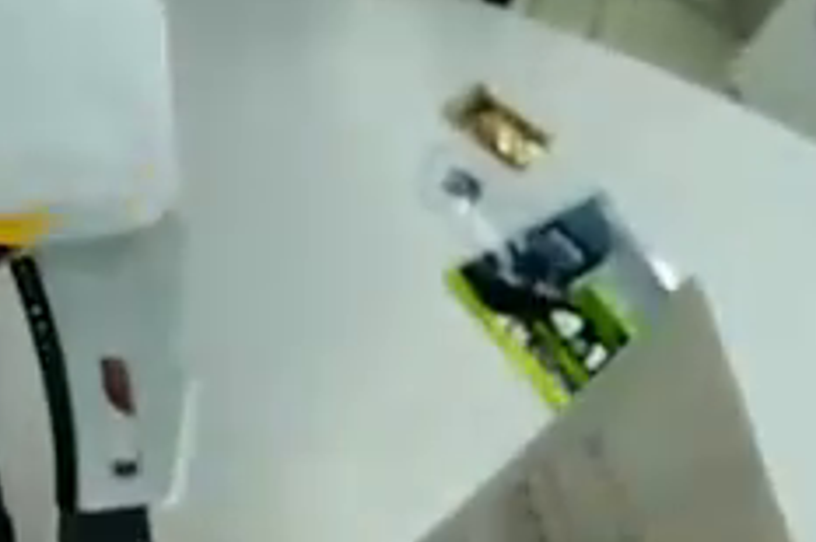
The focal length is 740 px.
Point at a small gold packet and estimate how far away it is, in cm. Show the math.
Location: (502, 124)
Edge pixels: (463, 99), (536, 158)
Span in the image = √((536 - 463)² + (158 - 99)²) = 94 px
Physical span ≈ 6.0 cm
Distance from the camera = focal length × physical span / span in the image = 740 × 6.0 / 94 = 47.2 cm
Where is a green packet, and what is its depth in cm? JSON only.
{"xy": [548, 291], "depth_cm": 37.8}
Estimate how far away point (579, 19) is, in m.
2.386
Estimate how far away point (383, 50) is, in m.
0.462
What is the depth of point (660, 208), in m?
0.480
